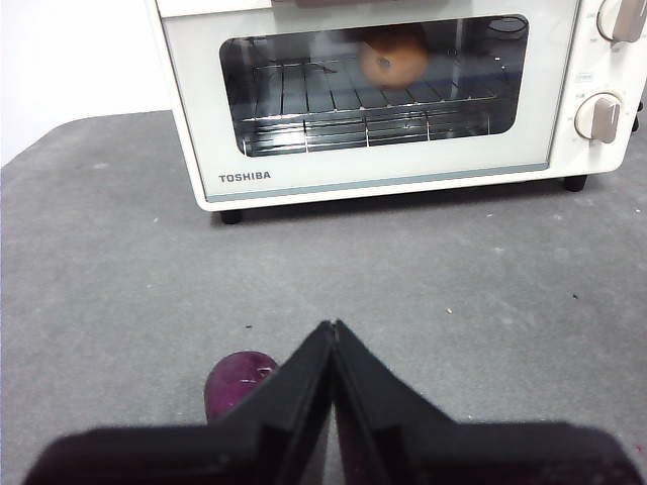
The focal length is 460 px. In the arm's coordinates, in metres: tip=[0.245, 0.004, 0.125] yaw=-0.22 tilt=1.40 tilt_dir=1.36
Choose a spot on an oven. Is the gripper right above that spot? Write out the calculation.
Oven: at (547, 85)
Where the gripper would land: below the image
Error right in the image ≈ 0.166 m
Error up in the image ≈ 0.274 m
Image right, in the arm's axes = (cos(yaw), sin(yaw)) = (cos(-0.22), sin(-0.22)) = (0.976, -0.218)
Image up, in the arm's axes = (-sin(yaw), cos(yaw)) = (0.218, 0.976)
Move = error right × image right + error up × image up = 0.166 × (0.976, -0.218) + 0.274 × (0.218, 0.976) = (0.222, 0.231) m
New position = tip + move = (0.245, 0.004) + (0.222, 0.231) = (0.467, 0.235) m
Length of the move = √(0.222² + 0.231²) = 0.320 m
Lined up (within 0.02 m)? 0.320 ≥ 0.02, so no
